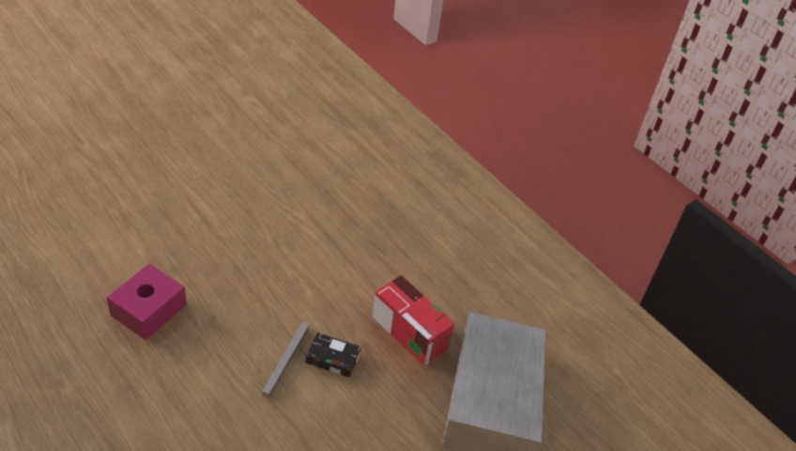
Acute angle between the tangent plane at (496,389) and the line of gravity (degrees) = 70 degrees
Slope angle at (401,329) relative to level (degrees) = 90 degrees
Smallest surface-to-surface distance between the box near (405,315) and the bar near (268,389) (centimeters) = 8.6cm
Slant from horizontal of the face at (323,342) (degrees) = 0 degrees
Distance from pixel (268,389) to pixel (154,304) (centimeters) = 18.3cm
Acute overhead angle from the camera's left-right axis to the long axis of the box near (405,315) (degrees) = 48 degrees
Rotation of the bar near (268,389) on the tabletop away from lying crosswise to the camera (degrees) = 69 degrees
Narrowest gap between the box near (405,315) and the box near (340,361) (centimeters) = 5.1cm
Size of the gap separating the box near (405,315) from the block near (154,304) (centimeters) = 24.4cm
